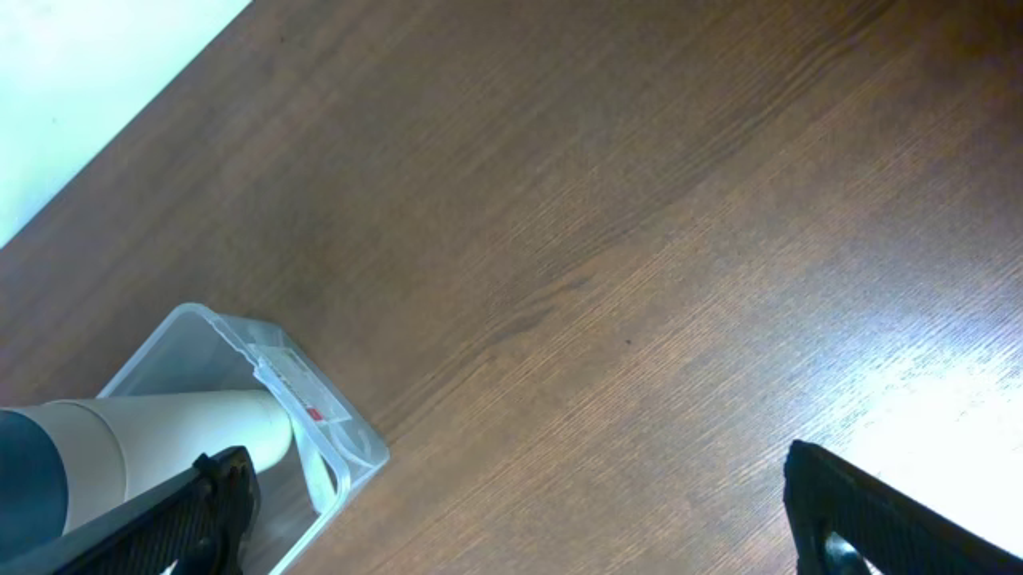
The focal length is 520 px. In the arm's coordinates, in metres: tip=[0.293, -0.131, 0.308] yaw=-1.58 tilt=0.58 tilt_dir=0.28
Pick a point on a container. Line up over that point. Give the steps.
Container: at (211, 352)
Spot straight below the gripper: (584, 380)
Error right in the picture ≈ -0.302 m
Error up in the picture ≈ 0.018 m
Picture right, in the arm's axes = (cos(yaw), sin(yaw)) = (cos(-1.58), sin(-1.58)) = (-0.009, -1.000)
Picture up, in the arm's axes = (-sin(yaw), cos(yaw)) = (1.000, -0.009)
Move = error right × picture right + error up × picture up = -0.302 × (-0.009, -1.000) + 0.018 × (1.000, -0.009) = (0.021, 0.302) m
Goal = tip + move = (0.293, -0.131) + (0.021, 0.302) = (0.314, 0.171) m
Distance to move = √(0.021² + 0.302²) = 0.303 m
Lined up before moving (within 0.02 m)? 0.303 ≥ 0.02, so no
